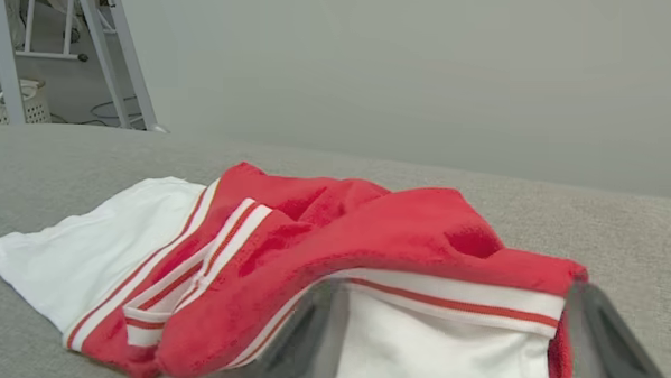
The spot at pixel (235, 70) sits 82.6cm from the camera.
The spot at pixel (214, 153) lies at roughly 52.0cm from the camera.
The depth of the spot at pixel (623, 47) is 53.8cm.
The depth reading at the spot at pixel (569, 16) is 55.5cm.
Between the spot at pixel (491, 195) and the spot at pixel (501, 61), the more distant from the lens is the spot at pixel (501, 61).
